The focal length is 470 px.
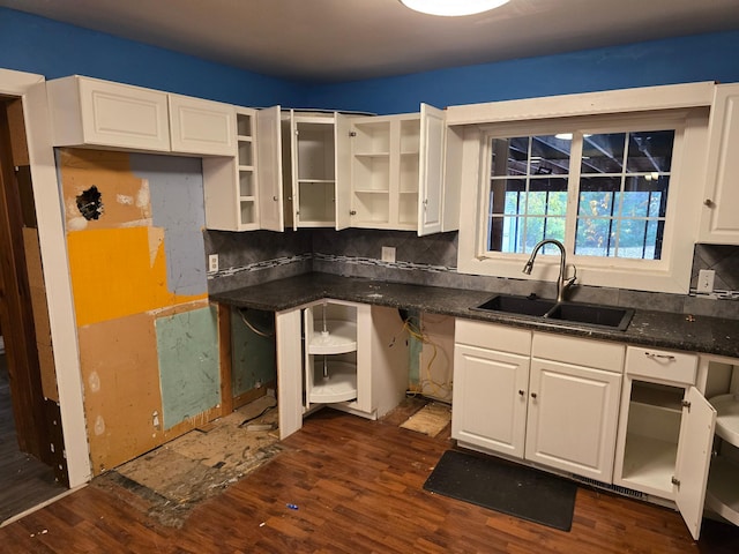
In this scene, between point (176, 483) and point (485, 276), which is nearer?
point (176, 483)

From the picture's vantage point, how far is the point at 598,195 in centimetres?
279

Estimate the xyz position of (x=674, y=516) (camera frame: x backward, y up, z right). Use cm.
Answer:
(-224, -114, 145)

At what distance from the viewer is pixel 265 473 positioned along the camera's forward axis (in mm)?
2562

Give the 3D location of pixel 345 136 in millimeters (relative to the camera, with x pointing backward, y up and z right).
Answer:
(-3150, 935, -158)

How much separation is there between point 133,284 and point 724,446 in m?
3.22

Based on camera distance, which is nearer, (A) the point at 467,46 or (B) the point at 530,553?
(B) the point at 530,553

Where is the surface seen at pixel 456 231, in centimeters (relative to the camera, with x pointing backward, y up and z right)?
(-318, 31, 59)

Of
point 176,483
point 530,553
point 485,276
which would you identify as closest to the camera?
point 530,553

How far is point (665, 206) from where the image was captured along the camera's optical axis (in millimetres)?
2637

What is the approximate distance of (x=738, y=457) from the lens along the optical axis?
7.79 feet

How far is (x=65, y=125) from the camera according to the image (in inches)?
83.8

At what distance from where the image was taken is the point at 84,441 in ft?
8.04

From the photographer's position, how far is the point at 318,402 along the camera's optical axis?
3.07 meters

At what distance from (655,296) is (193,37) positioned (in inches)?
114

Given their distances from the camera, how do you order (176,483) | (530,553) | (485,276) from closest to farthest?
(530,553) → (176,483) → (485,276)

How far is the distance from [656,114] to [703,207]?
59cm

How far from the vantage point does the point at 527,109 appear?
105 inches

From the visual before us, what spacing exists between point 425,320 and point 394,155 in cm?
118

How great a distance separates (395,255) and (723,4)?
220 centimetres

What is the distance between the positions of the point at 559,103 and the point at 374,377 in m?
1.97

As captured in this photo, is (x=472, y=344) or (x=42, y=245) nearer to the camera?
(x=42, y=245)

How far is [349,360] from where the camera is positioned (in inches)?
139
